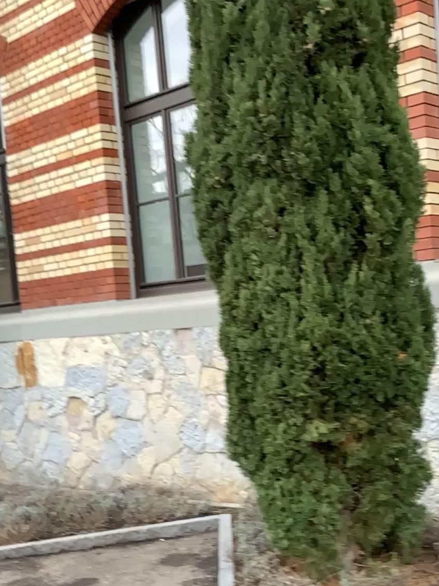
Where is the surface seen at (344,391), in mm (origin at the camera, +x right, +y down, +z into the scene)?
(572, 452, 3764)

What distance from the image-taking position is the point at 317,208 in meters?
3.72

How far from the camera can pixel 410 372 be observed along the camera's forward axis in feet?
12.8

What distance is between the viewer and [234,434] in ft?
13.4

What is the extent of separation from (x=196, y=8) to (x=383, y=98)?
3.07 ft

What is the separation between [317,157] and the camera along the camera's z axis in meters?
3.70

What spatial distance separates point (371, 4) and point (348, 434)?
196 centimetres

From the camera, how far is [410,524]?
4031 mm

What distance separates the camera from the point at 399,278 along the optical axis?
12.7 feet

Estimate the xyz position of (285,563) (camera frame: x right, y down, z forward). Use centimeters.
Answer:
(32, 133, 401)

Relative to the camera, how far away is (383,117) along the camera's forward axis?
12.5ft

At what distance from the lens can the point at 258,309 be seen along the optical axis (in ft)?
12.5

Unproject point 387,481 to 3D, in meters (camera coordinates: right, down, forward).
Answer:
(0.81, 0.91, 3.93)

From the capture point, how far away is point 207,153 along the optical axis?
12.9 ft
